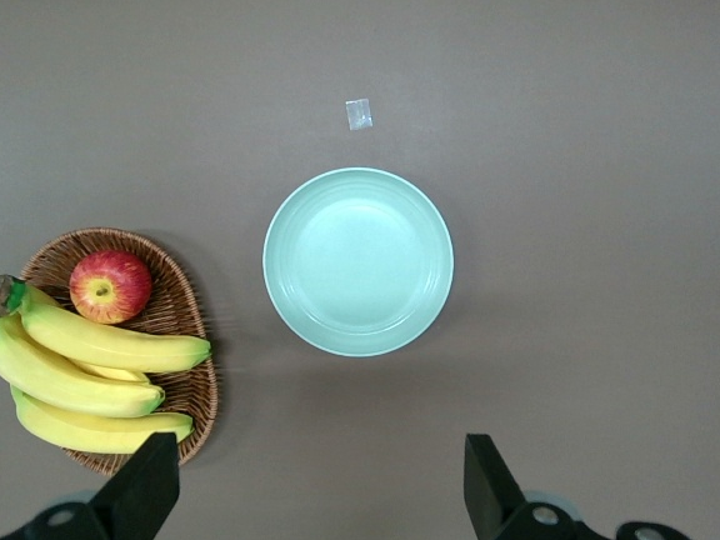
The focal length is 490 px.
Can you tell me the distance from the gripper's fingers to the small pale scrap in millimeters? Reply in plain English.
Measured at the fingertips, my distance to the small pale scrap is 401 mm.
